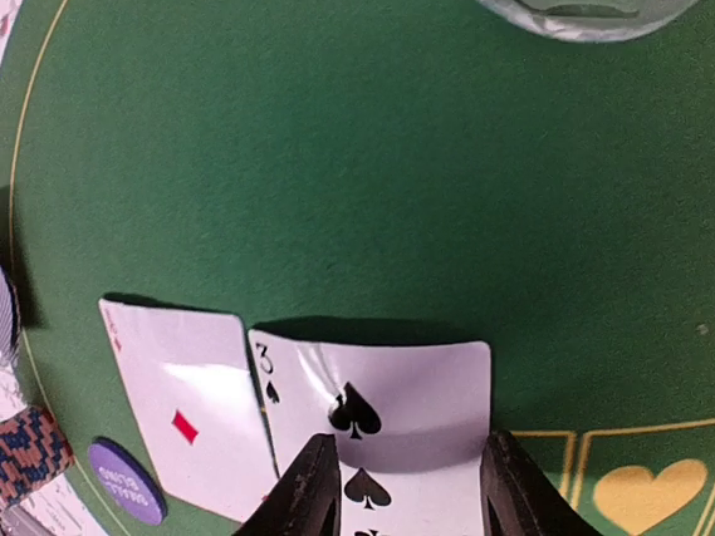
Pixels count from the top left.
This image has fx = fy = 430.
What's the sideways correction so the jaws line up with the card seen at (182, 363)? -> Left by 66 mm
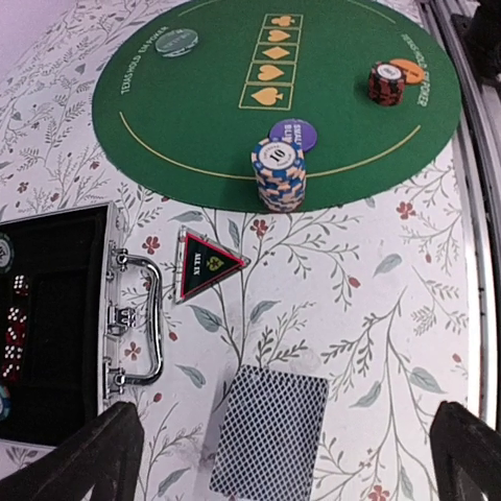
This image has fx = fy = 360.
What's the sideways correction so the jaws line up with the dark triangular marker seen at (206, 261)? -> Left by 65 mm
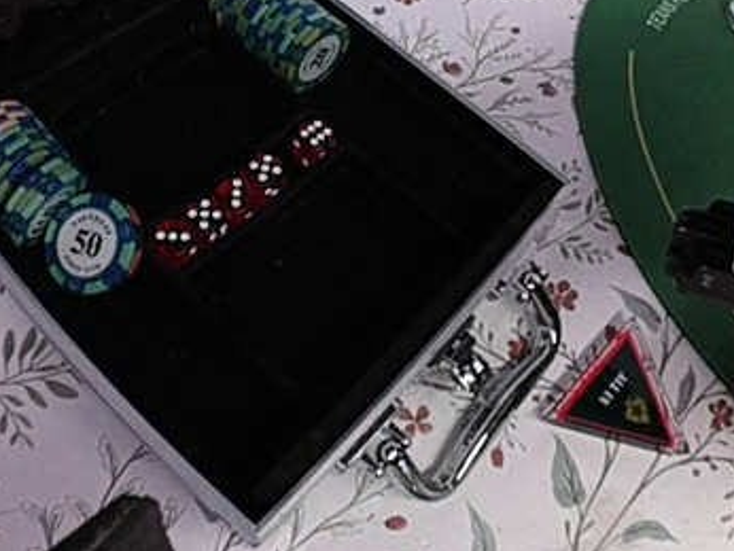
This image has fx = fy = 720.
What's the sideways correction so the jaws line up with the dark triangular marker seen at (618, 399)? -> Right by 66 mm
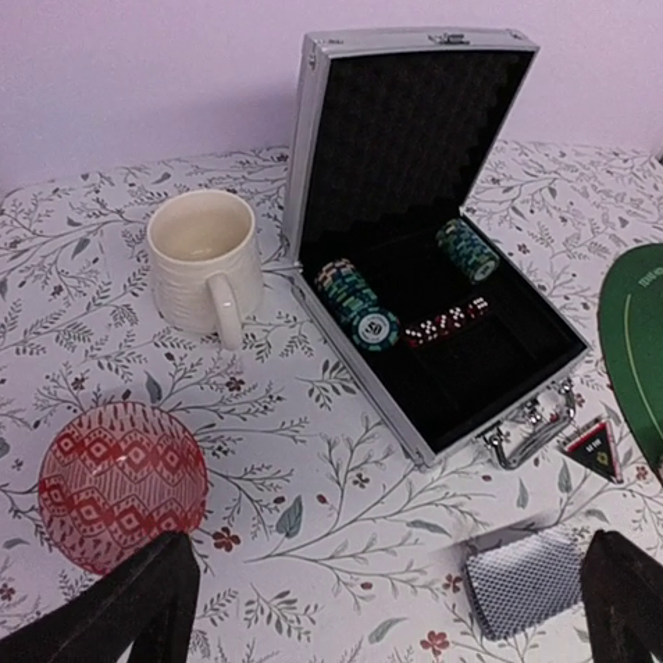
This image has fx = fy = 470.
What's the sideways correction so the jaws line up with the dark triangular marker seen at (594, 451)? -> Right by 183 mm
